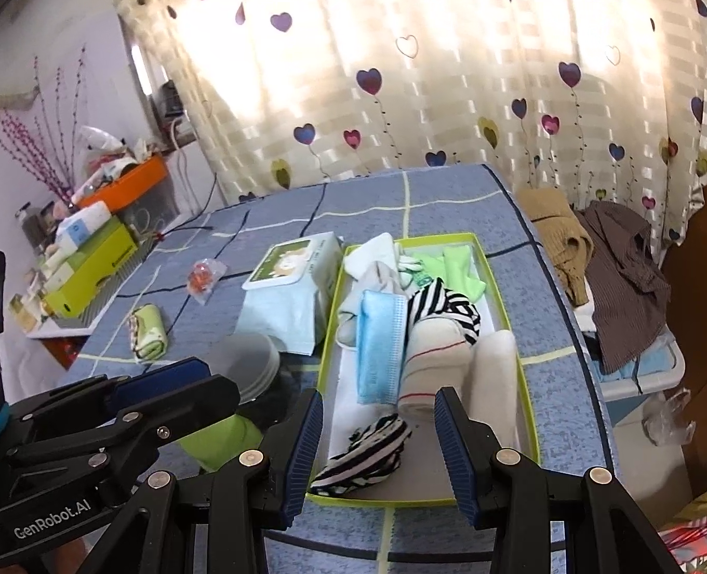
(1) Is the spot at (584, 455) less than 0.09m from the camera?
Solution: No.
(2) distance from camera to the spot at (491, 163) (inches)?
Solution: Around 25.7in.
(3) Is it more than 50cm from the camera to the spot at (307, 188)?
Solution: Yes.
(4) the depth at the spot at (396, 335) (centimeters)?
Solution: Around 22.5cm.
